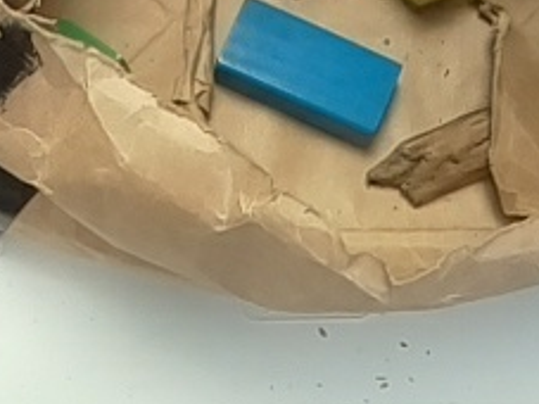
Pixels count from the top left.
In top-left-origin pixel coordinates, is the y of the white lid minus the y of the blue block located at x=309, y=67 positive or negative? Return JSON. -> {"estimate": "positive"}
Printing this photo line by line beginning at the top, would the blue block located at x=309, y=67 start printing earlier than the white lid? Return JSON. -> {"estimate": "yes"}
